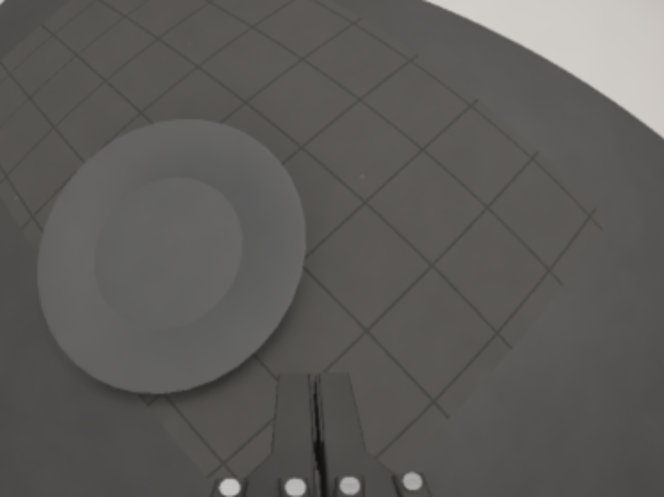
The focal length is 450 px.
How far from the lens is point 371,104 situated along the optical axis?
298 millimetres

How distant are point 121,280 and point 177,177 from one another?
0.076 m

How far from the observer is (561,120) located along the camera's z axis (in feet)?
0.978

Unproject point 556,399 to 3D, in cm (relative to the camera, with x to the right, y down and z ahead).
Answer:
(13.8, 8.5, 23.6)

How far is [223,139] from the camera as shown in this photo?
27.2cm

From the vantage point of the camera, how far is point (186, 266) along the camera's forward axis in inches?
10.10

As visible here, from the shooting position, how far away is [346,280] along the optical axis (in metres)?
0.258

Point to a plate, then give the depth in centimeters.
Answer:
(171, 255), 25.9 centimeters

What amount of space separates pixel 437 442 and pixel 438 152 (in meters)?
0.179

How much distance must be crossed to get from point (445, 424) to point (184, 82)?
11.46 inches

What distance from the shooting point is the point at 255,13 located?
32.9 centimetres

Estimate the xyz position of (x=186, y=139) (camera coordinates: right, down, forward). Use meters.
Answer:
(-0.092, -0.073, 0.275)

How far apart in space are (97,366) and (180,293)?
0.067 m

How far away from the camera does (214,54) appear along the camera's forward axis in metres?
0.315

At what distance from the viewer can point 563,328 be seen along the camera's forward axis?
25.0cm
